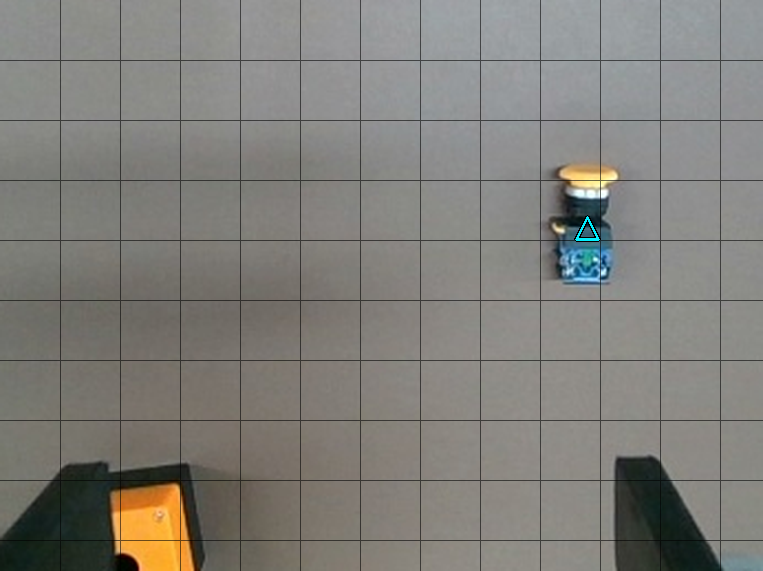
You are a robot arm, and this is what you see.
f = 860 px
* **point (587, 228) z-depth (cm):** 56.9
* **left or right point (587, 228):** right
